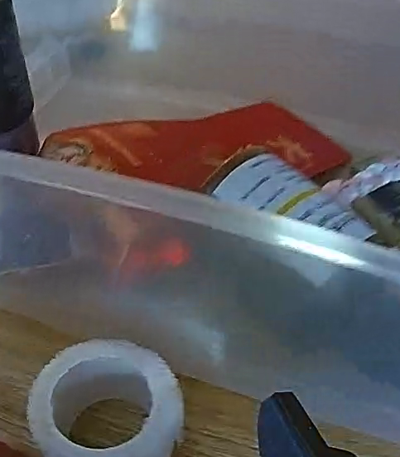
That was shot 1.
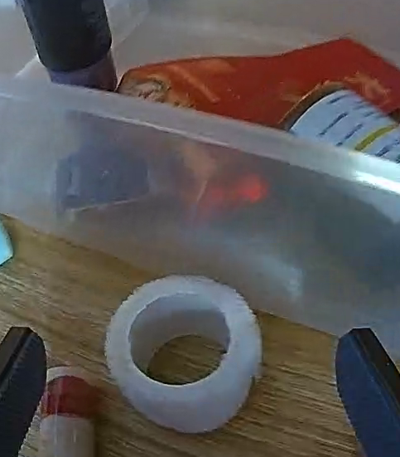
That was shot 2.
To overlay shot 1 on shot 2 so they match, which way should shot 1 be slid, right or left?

Right

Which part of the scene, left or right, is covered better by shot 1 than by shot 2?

Right

